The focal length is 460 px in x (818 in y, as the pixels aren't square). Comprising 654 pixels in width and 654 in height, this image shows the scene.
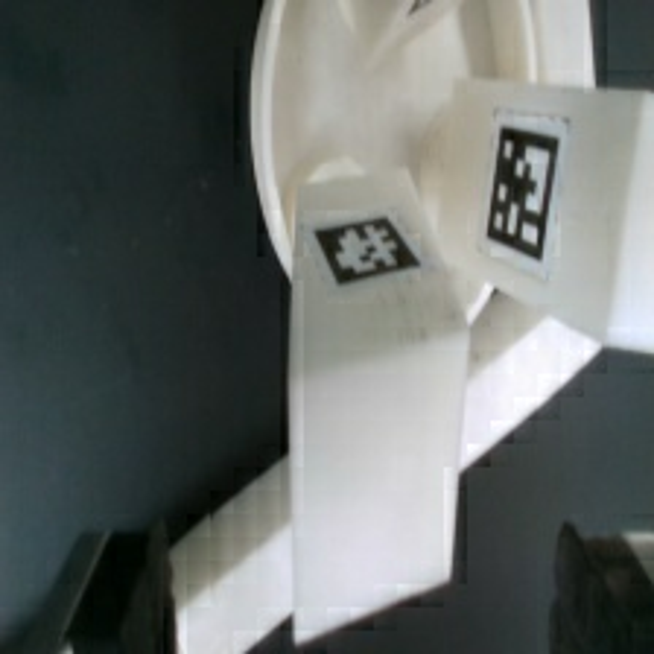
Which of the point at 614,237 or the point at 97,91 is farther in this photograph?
the point at 97,91

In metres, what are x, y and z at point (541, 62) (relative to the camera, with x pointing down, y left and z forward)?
(-0.053, -0.076, 0.168)

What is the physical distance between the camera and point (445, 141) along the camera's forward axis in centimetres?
17.2

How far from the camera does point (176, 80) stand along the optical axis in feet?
0.55

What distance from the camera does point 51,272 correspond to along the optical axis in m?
0.17

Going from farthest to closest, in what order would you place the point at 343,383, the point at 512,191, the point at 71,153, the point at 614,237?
1. the point at 71,153
2. the point at 512,191
3. the point at 614,237
4. the point at 343,383

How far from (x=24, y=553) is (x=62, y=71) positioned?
103mm

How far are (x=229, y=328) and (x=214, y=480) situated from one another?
3.7cm

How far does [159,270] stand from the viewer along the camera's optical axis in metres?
0.17

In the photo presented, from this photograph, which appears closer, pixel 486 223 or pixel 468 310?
pixel 486 223

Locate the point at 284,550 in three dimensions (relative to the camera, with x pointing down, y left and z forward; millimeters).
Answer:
(47, 17, 170)

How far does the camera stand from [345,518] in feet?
0.29

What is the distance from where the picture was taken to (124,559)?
0.245 ft

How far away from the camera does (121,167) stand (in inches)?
6.53

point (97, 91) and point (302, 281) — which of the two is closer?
point (302, 281)

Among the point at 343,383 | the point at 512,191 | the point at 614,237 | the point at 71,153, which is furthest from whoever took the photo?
the point at 71,153

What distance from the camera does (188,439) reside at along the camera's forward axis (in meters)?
0.19

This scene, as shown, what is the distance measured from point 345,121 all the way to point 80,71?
0.305 ft

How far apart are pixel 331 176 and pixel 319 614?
0.10m

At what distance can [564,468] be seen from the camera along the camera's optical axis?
0.785 ft

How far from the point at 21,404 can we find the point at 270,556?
0.315 feet

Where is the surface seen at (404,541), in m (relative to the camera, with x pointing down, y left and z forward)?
(0.025, -0.015, 0.094)

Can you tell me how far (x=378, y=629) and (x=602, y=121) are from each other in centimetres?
16.2
